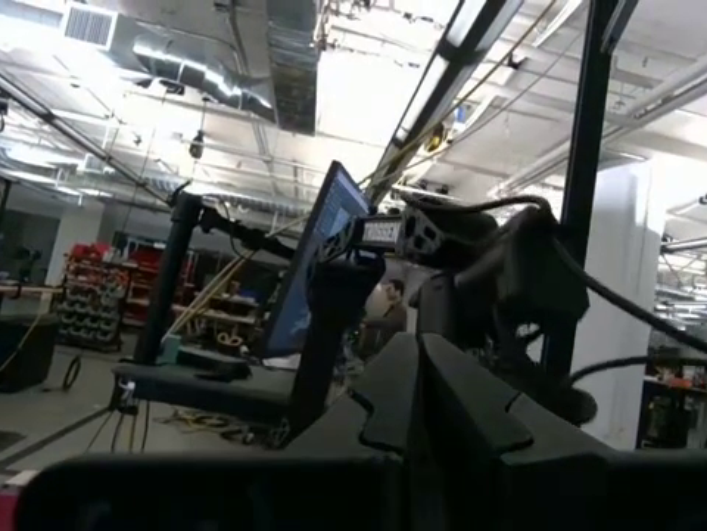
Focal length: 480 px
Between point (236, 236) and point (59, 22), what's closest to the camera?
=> point (236, 236)
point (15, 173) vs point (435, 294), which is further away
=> point (15, 173)
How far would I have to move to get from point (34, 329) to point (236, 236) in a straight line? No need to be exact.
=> approximately 12 ft
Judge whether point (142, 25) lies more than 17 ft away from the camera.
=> no
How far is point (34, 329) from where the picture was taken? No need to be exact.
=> approximately 13 ft
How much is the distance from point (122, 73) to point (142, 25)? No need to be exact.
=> approximately 1 ft
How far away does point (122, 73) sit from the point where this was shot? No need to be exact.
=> approximately 10 ft
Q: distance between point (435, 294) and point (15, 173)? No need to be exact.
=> approximately 18 ft
